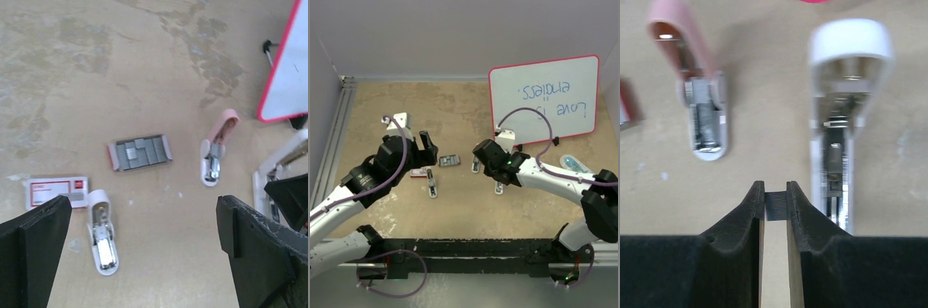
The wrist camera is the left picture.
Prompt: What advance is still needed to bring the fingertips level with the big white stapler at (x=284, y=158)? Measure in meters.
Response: 0.171m

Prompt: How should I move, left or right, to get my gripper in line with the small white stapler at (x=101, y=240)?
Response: Left

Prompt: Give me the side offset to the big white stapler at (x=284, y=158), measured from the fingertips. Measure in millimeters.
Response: Right: 177mm

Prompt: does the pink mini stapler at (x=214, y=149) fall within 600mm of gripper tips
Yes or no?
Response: Yes

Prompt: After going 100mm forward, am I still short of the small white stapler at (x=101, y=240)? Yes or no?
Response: No

